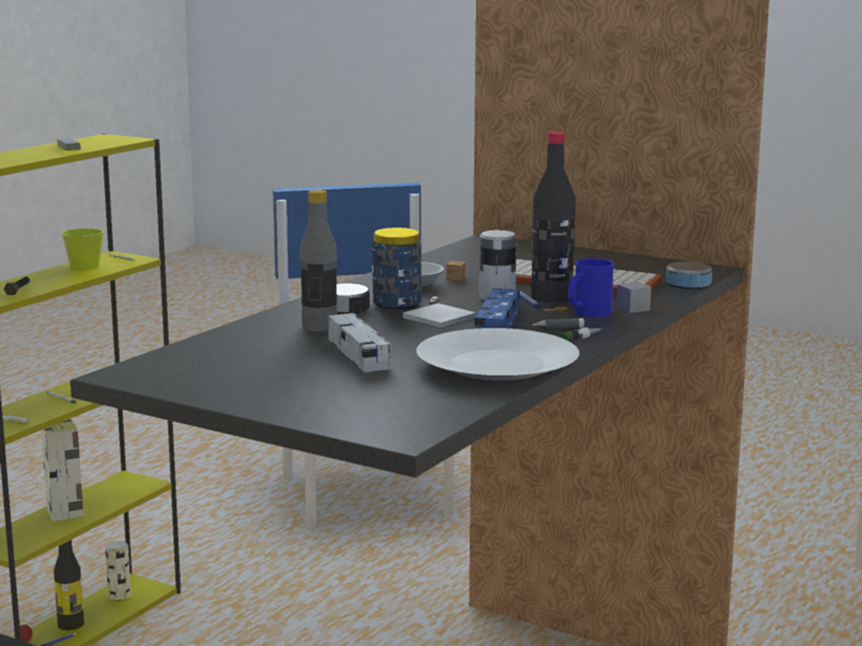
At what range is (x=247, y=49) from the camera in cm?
672.0

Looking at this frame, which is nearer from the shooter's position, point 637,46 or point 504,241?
point 504,241

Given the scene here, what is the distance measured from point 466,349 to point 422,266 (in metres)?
0.49

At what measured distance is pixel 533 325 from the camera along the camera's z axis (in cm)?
239.5

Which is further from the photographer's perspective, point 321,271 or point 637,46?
point 637,46

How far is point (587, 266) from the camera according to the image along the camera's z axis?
2.46m

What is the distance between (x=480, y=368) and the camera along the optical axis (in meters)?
2.18

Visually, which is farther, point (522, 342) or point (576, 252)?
point (576, 252)

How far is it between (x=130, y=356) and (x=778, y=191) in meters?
2.57

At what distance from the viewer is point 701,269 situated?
8.765 ft

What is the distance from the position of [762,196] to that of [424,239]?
158.2 centimetres

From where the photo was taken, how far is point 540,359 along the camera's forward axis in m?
2.22

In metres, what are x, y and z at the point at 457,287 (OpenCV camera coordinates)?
(0.050, -0.066, 2.677)

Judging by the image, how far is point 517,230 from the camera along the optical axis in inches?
121.47

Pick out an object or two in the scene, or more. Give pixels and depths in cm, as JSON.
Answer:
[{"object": "box", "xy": [360, 343], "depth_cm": 217.5}, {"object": "can", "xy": [496, 261], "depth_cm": 253.9}]

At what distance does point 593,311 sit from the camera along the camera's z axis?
2476 millimetres

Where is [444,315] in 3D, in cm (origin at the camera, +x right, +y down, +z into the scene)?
(2.4, -1.3, 245.4)

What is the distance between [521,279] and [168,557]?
56.40 inches
